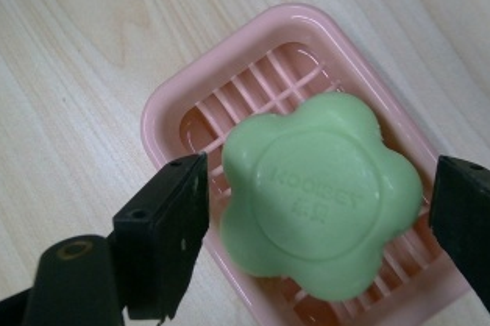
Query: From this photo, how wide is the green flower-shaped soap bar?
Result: approx. 5.5 centimeters
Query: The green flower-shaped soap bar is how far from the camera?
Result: approx. 9.8 centimeters
